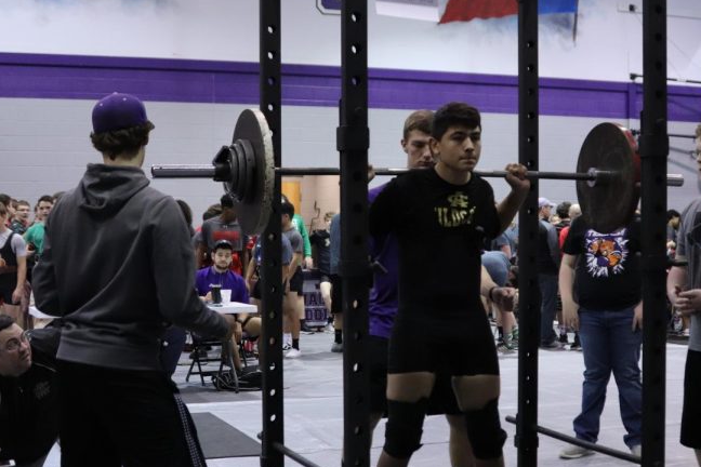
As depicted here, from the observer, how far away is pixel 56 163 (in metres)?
12.3

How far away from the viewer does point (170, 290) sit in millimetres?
2820

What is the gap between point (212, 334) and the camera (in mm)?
2933

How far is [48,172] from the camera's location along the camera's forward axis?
1227 cm

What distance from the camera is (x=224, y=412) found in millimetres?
6695

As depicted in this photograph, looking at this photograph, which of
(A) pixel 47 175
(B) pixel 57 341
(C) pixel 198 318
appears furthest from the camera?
(A) pixel 47 175

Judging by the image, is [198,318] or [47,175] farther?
[47,175]

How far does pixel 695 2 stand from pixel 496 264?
8.58 meters

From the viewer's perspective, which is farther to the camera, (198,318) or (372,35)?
(372,35)

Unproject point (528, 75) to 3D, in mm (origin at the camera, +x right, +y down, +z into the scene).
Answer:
(688, -613, 4002)

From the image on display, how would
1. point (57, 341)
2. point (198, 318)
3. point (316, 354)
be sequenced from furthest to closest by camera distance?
point (316, 354) → point (57, 341) → point (198, 318)

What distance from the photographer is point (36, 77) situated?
40.3ft

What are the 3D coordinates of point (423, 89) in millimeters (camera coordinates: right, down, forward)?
(975, -1927, 13873)

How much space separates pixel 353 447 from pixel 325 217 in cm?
1013

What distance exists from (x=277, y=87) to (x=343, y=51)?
860mm

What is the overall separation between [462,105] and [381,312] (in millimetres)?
910

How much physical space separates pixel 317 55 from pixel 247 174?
407 inches

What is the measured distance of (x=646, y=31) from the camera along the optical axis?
11.1ft

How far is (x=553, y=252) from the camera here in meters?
9.92

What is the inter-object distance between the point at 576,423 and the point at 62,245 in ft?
10.3

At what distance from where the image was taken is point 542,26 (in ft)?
47.6

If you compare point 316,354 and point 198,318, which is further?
point 316,354

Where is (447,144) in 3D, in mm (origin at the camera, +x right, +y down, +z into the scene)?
(312, -288, 3346)
